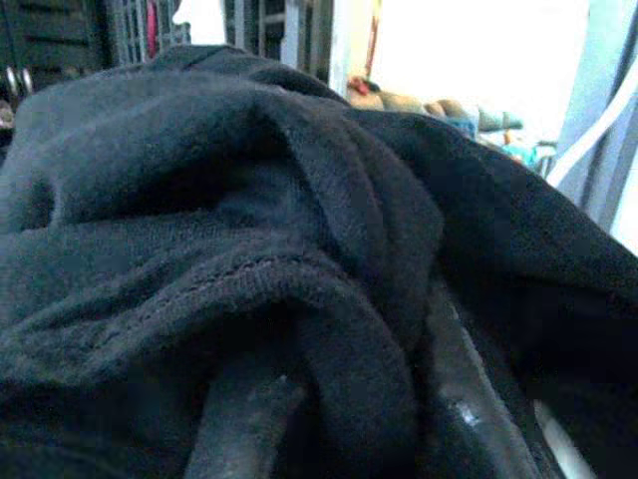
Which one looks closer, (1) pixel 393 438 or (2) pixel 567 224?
(1) pixel 393 438

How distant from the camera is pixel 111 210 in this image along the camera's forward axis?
0.061 m

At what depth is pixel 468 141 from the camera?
0.266ft

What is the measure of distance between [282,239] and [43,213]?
0.042 metres

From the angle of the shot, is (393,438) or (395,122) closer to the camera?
(393,438)

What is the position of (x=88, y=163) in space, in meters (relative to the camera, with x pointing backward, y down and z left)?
(-0.060, -0.011, 0.035)

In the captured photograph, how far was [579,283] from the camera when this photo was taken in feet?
0.260

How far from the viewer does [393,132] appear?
80mm

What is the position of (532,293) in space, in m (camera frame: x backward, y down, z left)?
(-0.086, 0.013, -0.046)

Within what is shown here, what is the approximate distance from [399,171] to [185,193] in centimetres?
3.4

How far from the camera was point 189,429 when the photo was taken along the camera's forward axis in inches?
2.39

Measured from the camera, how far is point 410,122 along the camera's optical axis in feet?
0.265

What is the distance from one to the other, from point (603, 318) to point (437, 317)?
0.043 m

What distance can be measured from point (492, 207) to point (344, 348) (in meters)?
0.047

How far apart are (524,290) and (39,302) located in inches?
3.52

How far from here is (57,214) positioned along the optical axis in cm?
6.1

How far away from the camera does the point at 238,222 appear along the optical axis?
0.060m

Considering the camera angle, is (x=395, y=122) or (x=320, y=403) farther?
(x=395, y=122)

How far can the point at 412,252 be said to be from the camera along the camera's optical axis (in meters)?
0.061

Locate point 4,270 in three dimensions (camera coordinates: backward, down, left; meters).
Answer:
(-0.060, 0.005, 0.047)

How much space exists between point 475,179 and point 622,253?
30 millimetres
